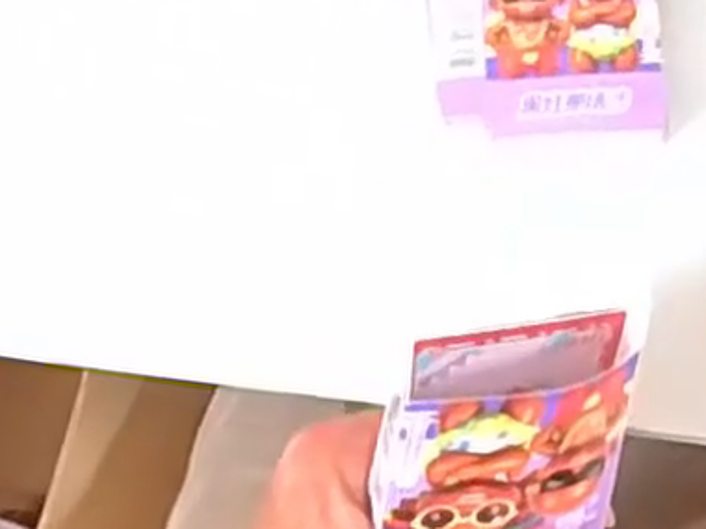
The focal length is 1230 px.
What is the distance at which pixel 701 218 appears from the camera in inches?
17.94

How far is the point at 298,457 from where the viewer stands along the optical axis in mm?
326

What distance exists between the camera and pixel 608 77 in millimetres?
440

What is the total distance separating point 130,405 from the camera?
67.0cm

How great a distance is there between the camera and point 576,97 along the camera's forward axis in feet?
1.447

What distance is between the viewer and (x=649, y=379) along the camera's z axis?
46.1 centimetres

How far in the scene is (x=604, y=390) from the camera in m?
0.295
